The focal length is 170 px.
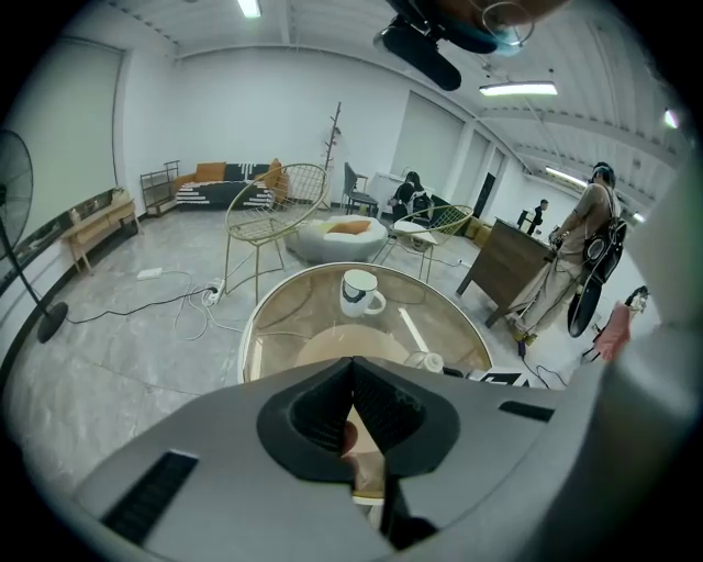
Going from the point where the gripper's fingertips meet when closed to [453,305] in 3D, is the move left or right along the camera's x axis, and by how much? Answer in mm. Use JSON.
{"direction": "right", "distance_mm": 334}

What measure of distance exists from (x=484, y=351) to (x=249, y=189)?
2741mm

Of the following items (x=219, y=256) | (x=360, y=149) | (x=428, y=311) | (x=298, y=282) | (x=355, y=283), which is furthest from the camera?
(x=360, y=149)

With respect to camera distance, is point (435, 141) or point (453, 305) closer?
point (453, 305)

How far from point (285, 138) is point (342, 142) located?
93.5 cm

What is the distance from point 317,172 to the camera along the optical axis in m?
2.433

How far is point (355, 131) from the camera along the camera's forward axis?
7.386ft

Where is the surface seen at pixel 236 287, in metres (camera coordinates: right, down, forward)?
(-0.734, 0.057, 0.958)

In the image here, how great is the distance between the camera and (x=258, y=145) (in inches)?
79.99

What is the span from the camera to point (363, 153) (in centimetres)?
250.8

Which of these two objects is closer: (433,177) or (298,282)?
(298,282)

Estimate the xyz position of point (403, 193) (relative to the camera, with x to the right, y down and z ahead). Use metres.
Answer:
(0.752, -1.188, 2.122)

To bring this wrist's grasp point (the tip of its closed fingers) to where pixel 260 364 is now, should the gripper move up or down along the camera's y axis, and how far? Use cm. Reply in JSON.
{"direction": "down", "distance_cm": 12.0}

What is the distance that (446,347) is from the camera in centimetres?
47.1

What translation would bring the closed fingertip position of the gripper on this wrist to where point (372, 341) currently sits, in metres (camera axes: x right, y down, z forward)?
(0.079, 0.187, 0.489)

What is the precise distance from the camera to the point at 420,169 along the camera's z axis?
294.9 centimetres

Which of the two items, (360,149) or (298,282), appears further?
(360,149)

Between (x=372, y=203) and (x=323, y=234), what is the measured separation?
1.155m

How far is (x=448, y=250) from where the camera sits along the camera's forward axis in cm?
234.8

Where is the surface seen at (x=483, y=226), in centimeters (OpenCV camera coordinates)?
(308.8, -119.5, 313.6)

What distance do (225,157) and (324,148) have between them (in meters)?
1.653

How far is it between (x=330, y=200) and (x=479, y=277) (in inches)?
97.51

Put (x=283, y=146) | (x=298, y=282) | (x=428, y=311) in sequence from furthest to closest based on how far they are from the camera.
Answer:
1. (x=283, y=146)
2. (x=428, y=311)
3. (x=298, y=282)

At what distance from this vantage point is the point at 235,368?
587mm

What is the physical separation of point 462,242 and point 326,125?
3.397 metres

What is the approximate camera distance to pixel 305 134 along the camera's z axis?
83.87 inches

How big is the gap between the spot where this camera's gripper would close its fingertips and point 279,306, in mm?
347
